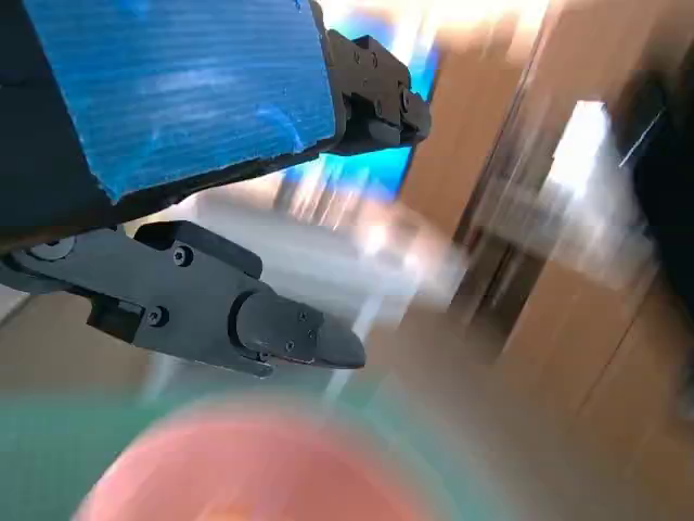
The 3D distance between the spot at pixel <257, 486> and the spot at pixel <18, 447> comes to 0.19m.
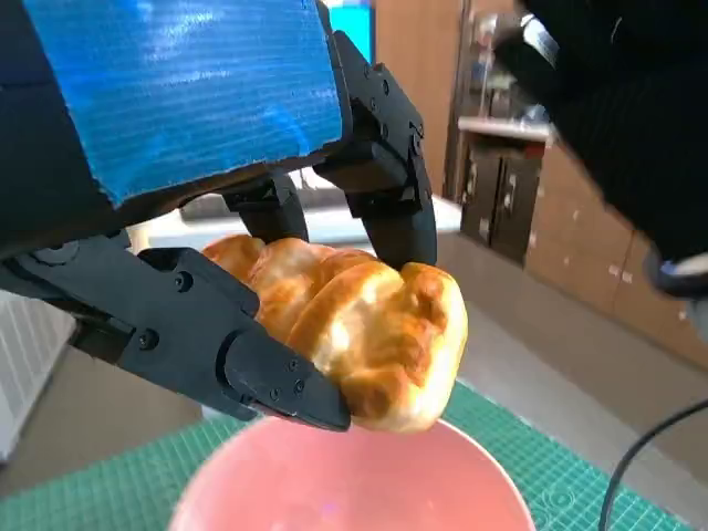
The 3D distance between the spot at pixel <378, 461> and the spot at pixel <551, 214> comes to 2.28m.
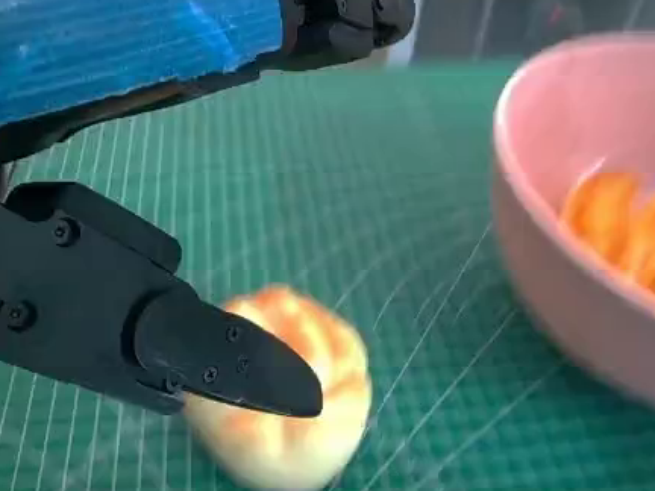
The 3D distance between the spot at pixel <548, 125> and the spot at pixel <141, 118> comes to 0.25m.
